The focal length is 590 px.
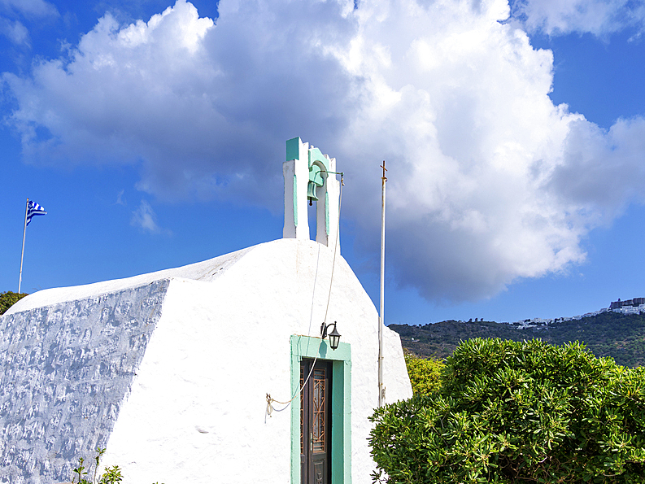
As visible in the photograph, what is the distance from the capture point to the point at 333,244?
334 inches

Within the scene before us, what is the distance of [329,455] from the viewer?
25.8 ft

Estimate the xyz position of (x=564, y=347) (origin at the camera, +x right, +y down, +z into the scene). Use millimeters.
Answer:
(1677, 733, 4066)

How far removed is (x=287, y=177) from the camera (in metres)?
8.14

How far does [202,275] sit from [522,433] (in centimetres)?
462

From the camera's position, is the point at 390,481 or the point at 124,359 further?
the point at 124,359

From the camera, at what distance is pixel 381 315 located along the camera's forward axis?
8874 mm

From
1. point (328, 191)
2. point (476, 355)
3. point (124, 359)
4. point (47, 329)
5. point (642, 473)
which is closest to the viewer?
point (642, 473)

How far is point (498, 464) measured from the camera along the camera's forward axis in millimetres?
3726

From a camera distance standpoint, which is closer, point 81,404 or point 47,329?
point 81,404

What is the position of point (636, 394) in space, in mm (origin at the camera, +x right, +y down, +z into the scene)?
(1921, 931, 3587)

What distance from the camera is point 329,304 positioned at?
313 inches

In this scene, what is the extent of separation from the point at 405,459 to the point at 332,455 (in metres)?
4.34

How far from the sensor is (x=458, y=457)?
11.6 feet

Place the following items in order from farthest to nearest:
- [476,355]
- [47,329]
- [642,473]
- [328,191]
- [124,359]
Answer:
[328,191]
[47,329]
[124,359]
[476,355]
[642,473]

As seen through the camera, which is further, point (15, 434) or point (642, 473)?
point (15, 434)

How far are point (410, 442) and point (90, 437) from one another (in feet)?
10.7

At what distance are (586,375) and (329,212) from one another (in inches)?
202

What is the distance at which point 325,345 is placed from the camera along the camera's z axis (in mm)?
7765

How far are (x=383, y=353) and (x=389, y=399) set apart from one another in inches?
28.9

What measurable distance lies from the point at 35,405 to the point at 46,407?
310mm

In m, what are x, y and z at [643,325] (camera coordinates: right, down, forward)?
(17.09, 4.47, 31.32)

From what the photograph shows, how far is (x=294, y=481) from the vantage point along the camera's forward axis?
696 cm
